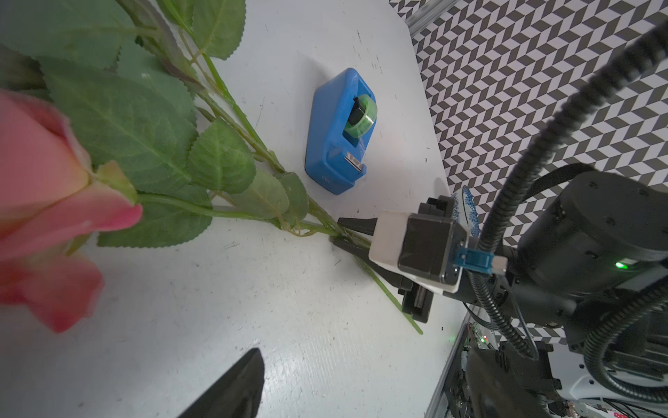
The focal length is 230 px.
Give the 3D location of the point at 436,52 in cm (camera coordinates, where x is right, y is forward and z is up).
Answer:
(26.1, 64.7, 42.1)

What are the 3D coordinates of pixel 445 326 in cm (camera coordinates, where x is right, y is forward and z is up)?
(18.6, 42.2, -18.9)

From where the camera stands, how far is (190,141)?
0.386 feet

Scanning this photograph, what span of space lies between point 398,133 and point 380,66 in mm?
122

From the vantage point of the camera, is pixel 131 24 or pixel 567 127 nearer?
pixel 567 127

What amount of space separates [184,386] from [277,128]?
0.19 meters

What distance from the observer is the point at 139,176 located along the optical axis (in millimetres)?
105

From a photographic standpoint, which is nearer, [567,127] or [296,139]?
[567,127]

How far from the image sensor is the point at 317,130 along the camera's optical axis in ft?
0.76

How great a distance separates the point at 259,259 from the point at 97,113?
11.6 cm

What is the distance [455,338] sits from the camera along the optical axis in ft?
1.46

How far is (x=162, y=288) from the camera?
0.13 meters

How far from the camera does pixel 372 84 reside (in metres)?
0.39

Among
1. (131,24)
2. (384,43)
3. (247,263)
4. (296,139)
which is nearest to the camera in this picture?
(131,24)

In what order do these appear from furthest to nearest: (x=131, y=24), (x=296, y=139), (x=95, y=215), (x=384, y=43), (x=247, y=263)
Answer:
(x=384, y=43), (x=296, y=139), (x=247, y=263), (x=131, y=24), (x=95, y=215)

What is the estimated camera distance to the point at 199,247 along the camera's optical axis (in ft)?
0.49

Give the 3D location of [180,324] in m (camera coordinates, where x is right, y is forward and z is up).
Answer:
(-0.093, 0.133, -0.059)

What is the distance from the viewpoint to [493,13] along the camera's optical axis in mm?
561

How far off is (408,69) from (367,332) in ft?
1.90

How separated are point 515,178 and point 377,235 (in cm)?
7.3

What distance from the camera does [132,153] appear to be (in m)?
0.10

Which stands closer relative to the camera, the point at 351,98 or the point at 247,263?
the point at 247,263

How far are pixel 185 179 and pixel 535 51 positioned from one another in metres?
0.73
